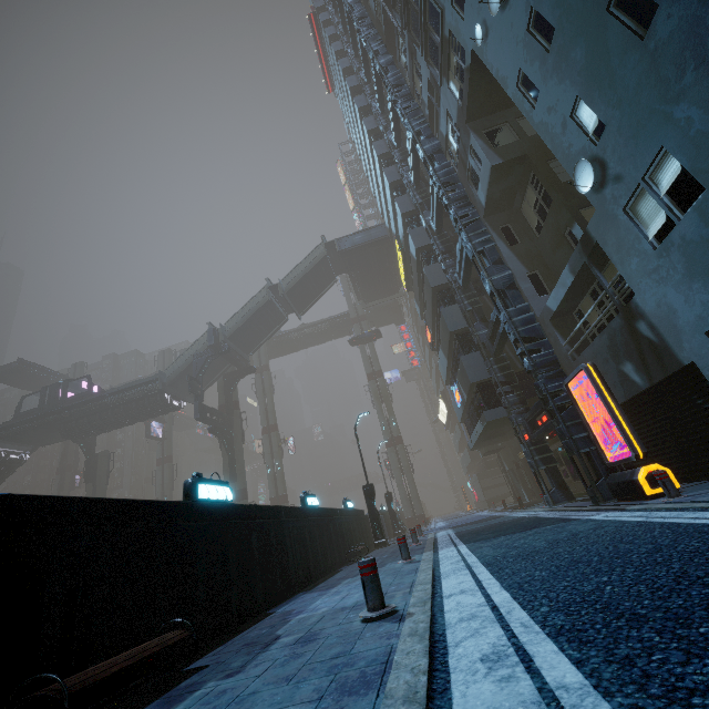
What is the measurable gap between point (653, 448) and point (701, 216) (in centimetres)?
685

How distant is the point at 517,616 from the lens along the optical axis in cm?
298

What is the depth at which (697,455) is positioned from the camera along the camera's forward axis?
8891 mm

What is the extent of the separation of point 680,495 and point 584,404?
140 inches

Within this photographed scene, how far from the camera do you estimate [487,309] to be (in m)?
18.9

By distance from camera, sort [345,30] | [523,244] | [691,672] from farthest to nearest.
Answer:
[345,30] → [523,244] → [691,672]

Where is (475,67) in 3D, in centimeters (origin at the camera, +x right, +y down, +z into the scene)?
(487, -1154, 1423)

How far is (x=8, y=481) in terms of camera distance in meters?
75.4

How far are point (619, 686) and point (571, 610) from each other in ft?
4.17

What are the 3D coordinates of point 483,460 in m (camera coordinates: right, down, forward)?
(14.48, 11.87, 39.78)

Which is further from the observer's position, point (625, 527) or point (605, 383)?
point (605, 383)

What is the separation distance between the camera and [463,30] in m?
13.8

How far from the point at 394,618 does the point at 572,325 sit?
1348 centimetres

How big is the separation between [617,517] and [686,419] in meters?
3.99

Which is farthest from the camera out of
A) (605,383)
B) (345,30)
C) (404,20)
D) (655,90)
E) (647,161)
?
(345,30)

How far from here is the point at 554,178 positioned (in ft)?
46.0

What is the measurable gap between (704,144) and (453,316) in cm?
1288

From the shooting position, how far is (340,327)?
54.8m

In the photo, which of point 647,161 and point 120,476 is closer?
point 647,161

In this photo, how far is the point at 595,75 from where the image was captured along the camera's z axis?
27.2ft

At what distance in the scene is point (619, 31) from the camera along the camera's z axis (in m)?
7.34

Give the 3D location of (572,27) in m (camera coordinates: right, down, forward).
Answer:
(5.23, -7.87, 8.52)

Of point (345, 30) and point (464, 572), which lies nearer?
point (464, 572)
